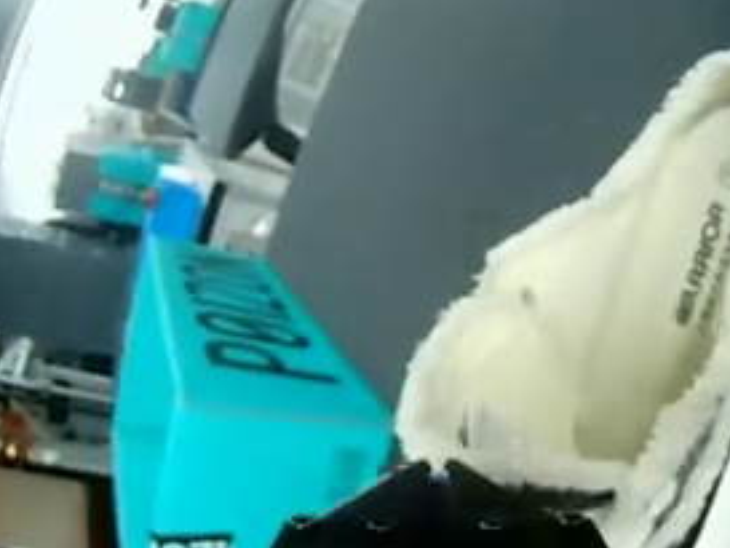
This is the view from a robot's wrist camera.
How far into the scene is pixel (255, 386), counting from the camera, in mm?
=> 370 millimetres.
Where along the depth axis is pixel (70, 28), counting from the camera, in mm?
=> 4333 millimetres.
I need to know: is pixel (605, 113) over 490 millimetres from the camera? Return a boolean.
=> False
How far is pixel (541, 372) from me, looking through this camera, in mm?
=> 174 millimetres.
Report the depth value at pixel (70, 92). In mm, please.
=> 4543 millimetres.
